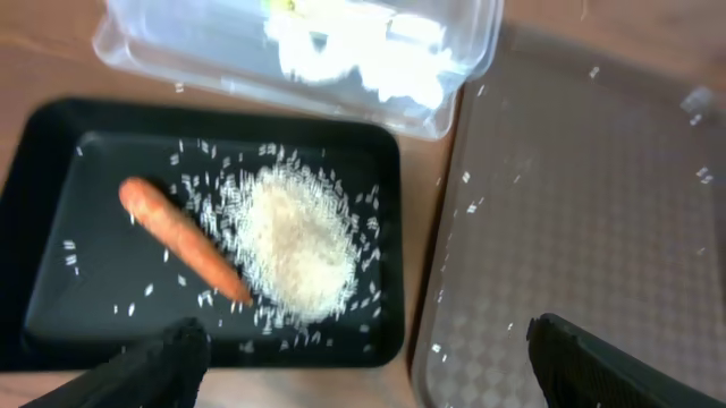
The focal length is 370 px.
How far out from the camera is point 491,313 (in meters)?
0.303

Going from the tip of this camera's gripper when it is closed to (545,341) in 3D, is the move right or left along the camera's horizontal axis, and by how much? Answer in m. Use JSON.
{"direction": "right", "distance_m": 0.045}

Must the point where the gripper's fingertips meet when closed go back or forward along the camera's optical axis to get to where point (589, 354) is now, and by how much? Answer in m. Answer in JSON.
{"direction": "back", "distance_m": 0.023}

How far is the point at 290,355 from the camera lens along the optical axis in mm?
268

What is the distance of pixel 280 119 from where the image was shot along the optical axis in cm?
29.4

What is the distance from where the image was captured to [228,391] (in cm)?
25.6

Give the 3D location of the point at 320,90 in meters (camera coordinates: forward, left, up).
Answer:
(0.337, 0.041, 0.106)

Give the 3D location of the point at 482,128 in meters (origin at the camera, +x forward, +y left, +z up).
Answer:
(0.362, -0.115, 0.076)

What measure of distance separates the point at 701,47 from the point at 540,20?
218 mm

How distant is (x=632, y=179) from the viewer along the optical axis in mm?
372

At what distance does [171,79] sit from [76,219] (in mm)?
141

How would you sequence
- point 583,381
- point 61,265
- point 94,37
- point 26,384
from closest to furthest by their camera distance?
point 583,381, point 26,384, point 61,265, point 94,37

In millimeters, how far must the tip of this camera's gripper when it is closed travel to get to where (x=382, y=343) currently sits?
195

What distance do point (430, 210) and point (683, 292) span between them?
0.822ft

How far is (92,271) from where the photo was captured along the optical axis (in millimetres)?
266

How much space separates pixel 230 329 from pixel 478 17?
0.309 m

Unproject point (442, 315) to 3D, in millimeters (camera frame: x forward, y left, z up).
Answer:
(296, -62, -89)

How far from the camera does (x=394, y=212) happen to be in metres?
0.295

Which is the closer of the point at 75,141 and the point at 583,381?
the point at 583,381

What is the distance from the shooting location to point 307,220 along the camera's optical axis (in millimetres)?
298

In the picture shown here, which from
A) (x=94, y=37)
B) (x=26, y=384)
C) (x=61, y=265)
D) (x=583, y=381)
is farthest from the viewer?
(x=94, y=37)

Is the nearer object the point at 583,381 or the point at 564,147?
the point at 583,381

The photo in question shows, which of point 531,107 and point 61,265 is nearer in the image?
point 61,265

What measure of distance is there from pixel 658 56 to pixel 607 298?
1.056ft

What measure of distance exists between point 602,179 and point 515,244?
127 mm

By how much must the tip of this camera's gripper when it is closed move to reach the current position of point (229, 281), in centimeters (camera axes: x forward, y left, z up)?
(16.7, 9.6, -2.1)

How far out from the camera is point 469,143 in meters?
0.354
